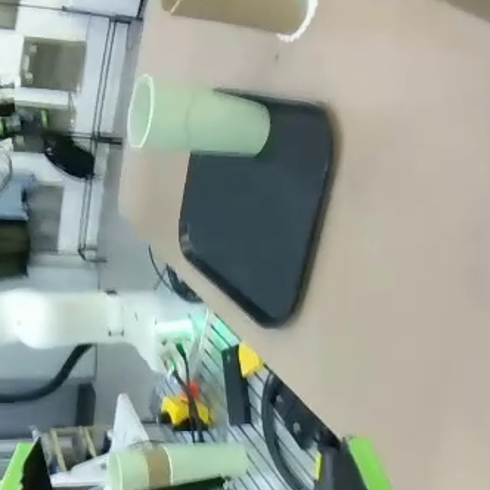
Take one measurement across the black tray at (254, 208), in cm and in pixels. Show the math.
Real size ≈ 26.3 cm
Opposite edges: (230, 295), (278, 98)
Size in pixels = √((278 - 230)² + (295 - 98)²) = 203 px
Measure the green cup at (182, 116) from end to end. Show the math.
Real size ≈ 17.3 cm
Opposite edges: (129, 110), (269, 127)
Size in pixels = √((269 - 129)² + (127 - 110)²) = 141 px
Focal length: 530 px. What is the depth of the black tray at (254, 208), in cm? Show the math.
Depth = focal length × real size / size in pixels = 530 × 26.3 / 203 = 68.7 cm
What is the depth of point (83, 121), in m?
4.18
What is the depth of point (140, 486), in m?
0.85
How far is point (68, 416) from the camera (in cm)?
572.4
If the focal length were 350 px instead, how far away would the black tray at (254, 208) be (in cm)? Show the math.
Depth = focal length × real size / size in pixels = 350 × 26.3 / 203 = 45.3 cm
